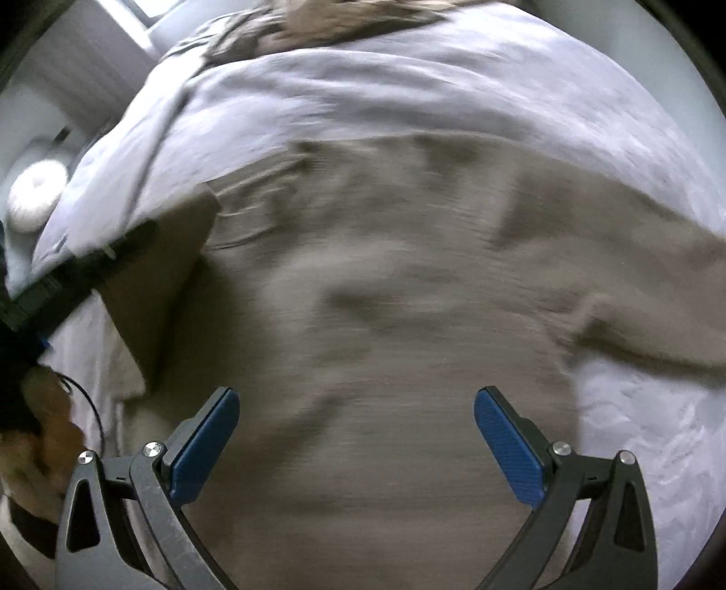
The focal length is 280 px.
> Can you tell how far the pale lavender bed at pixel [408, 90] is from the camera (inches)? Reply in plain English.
Looking through the camera, the pale lavender bed at pixel [408, 90] is about 7.5 inches away.
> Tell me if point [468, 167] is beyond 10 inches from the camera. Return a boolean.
false
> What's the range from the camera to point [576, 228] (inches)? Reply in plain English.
In this image, the depth of point [576, 228] is roughly 5.3 inches.
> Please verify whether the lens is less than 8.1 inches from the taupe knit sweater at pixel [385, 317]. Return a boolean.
true
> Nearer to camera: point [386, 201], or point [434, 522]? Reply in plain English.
In the comparison between point [386, 201] and point [434, 522], the closer to the camera is point [434, 522].
